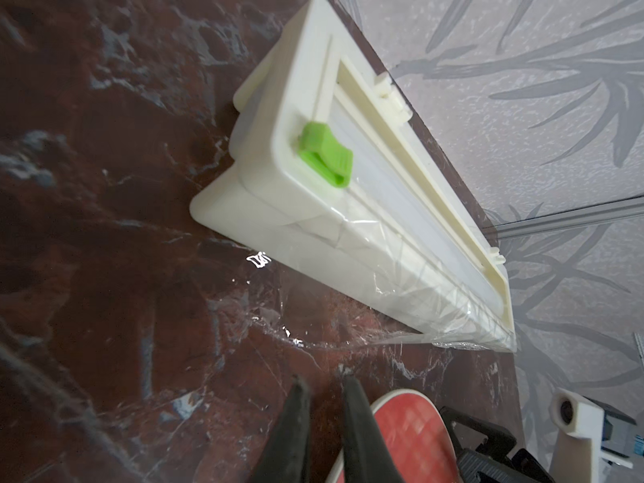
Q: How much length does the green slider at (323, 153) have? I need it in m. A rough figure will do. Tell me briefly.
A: 0.02 m.
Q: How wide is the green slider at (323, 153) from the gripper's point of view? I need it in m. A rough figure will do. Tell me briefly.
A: 0.01 m
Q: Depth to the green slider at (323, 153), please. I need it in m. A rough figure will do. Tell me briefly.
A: Its depth is about 0.09 m.
